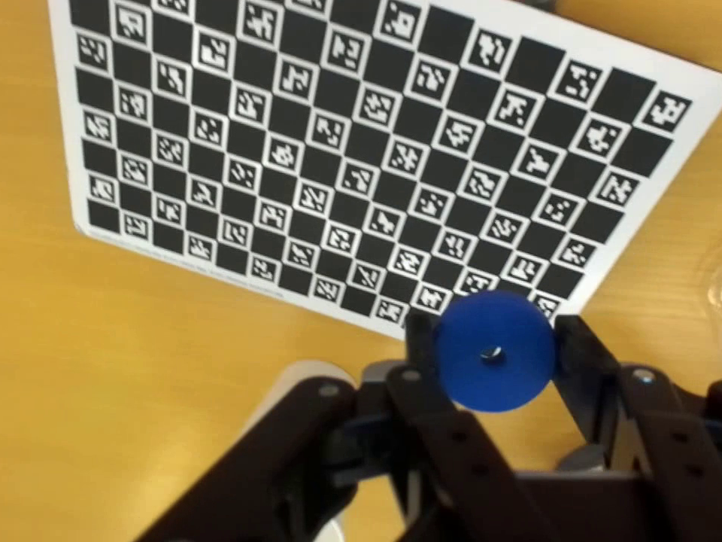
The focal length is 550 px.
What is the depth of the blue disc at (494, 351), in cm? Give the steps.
True span: about 3.7 cm
Edge pixels: (494, 290), (494, 412)
Span in the image = 412 - 290 = 122 px
Distance from the camera = focal length * true span / span in the image = 550 * 3.7 / 122 = 16.7 cm
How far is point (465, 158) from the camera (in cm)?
26.7
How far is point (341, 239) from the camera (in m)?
0.310
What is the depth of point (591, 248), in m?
0.286
